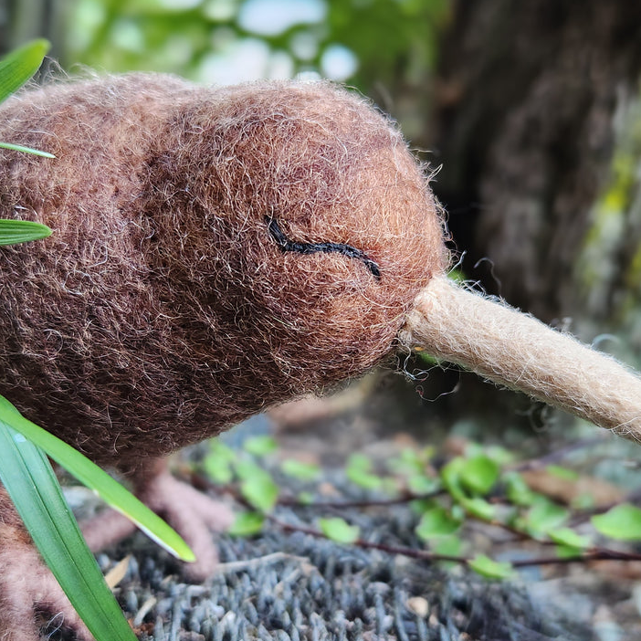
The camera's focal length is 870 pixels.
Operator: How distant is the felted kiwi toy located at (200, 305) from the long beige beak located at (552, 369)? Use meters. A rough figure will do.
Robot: 0.06
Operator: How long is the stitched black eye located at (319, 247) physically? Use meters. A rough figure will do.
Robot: 0.02
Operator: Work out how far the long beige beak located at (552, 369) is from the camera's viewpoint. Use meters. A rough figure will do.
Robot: 0.15
